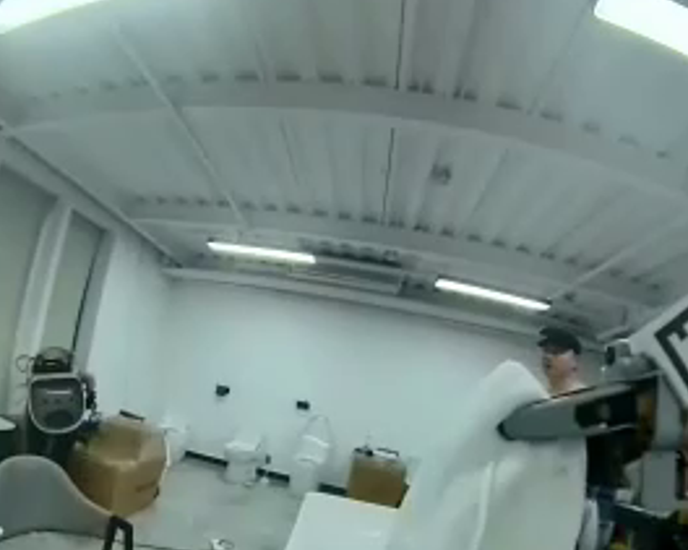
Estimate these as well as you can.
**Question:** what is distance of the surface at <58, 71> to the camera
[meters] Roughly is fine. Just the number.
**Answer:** 2.2

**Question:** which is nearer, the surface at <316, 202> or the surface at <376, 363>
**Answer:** surface at <316, 202>

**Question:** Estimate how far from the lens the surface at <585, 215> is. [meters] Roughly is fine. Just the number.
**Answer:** 3.1

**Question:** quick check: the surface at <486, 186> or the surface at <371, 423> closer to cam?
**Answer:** surface at <486, 186>

